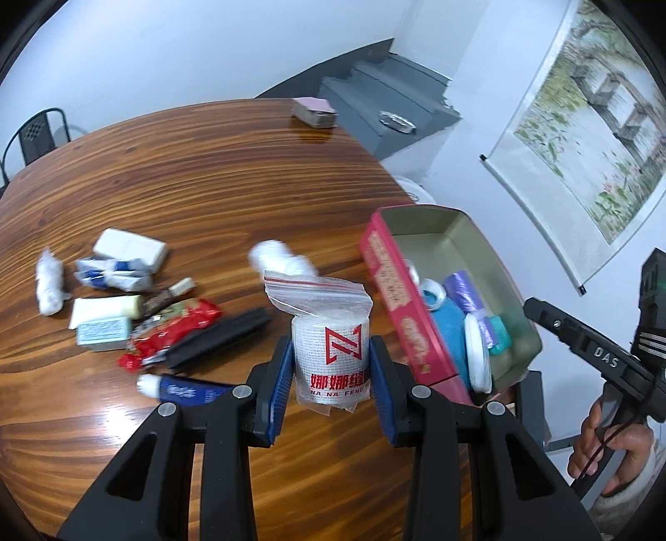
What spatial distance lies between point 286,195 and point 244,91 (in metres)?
1.63

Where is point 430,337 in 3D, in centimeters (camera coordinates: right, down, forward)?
(9.3, 5.5, 21.6)

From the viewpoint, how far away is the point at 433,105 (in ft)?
3.33

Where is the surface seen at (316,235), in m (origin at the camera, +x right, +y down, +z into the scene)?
(-0.015, -0.053, 0.318)

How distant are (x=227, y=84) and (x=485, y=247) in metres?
1.81

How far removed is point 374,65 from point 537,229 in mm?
1660

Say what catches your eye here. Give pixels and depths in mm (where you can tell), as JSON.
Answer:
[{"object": "zip bag", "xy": [333, 371], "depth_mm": 98}, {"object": "white ball", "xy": [278, 258], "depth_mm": 241}, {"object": "black case", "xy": [216, 341], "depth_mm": 188}, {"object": "blue tube", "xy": [182, 391], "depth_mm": 164}, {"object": "cotton wad", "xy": [49, 287]}, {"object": "wooden table", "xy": [207, 187], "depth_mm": 323}]

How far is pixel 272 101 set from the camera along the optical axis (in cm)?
55.5

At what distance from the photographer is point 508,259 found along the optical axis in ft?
3.25

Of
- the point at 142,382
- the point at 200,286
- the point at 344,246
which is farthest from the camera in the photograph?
the point at 344,246

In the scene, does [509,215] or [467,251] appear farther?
[509,215]

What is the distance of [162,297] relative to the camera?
0.669 feet

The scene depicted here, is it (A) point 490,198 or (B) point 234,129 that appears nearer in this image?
(B) point 234,129

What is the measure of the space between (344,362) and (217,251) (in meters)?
0.23

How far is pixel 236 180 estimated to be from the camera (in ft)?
1.13

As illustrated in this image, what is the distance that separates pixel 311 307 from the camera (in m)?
0.11

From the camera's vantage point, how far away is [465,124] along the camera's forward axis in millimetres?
1024

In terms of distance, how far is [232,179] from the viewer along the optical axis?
34.4 cm
